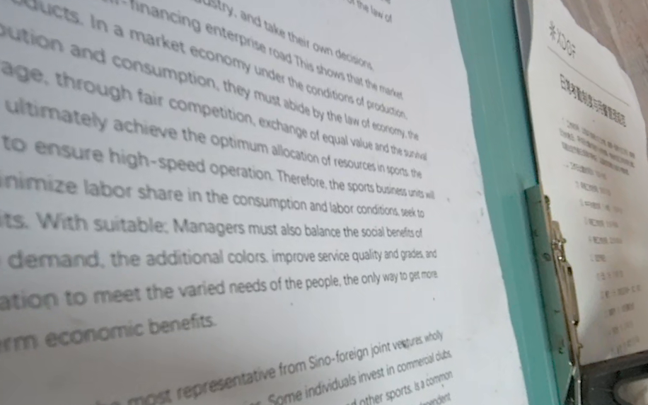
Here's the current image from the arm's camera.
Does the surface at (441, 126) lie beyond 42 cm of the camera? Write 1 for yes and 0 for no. 0
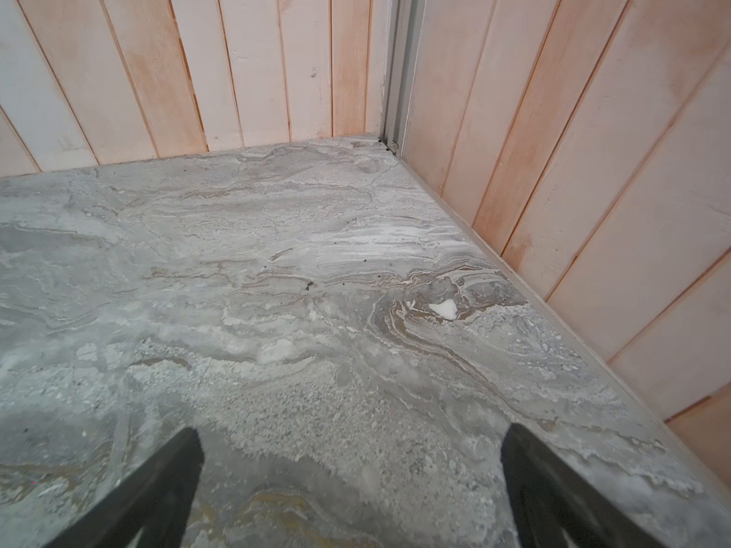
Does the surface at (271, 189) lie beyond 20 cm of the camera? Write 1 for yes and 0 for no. 1
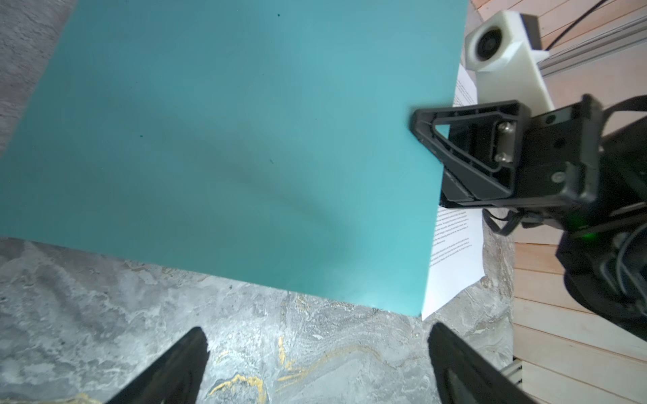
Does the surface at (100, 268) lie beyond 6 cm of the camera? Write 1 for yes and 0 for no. 1
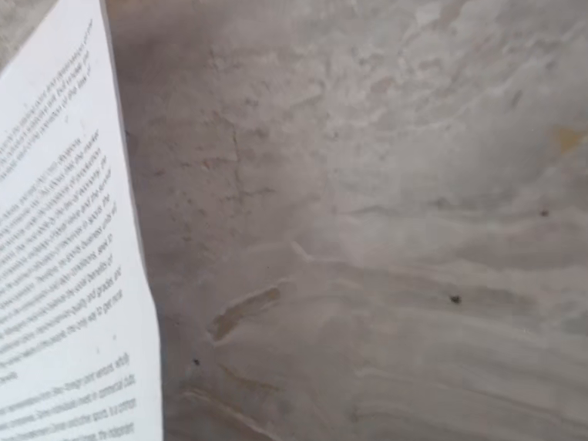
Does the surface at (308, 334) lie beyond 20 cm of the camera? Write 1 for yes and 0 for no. 0
